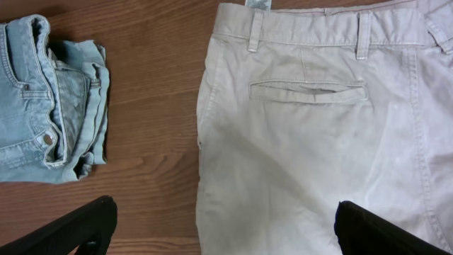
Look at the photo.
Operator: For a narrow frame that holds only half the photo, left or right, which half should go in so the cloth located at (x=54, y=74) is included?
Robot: Left
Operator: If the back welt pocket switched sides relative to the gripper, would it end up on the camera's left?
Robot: Yes
